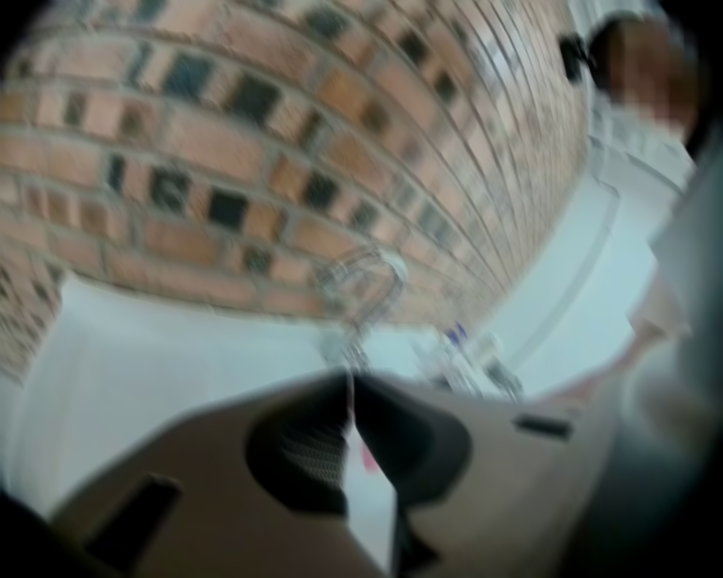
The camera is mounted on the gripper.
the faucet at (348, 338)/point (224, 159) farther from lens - the faucet at (348, 338)
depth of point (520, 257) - 31.9 in
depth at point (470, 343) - 47.4 in
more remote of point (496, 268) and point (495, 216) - point (496, 268)
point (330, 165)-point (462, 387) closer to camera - point (330, 165)
